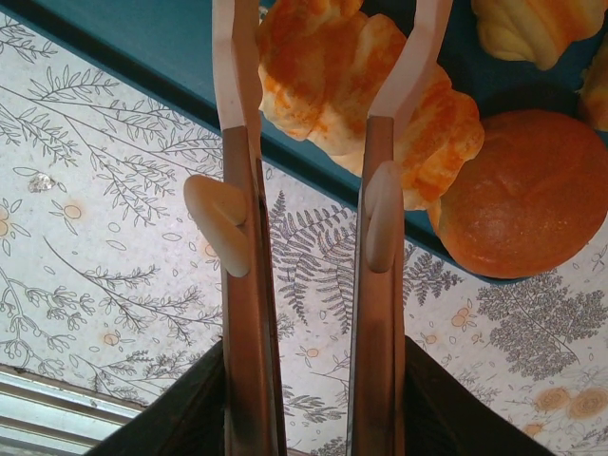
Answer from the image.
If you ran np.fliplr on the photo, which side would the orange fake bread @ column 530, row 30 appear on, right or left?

Left

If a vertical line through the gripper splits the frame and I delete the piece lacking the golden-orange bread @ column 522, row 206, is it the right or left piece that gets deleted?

Left

